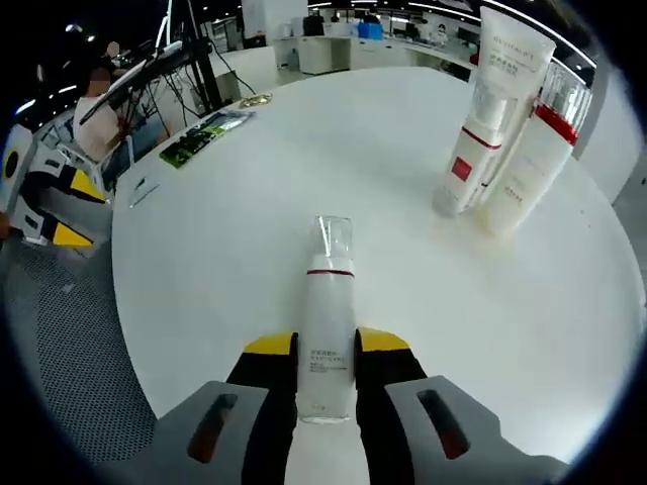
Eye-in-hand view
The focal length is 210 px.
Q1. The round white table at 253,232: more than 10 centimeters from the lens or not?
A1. yep

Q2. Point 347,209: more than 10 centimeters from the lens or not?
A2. yep

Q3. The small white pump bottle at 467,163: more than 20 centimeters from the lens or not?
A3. nope

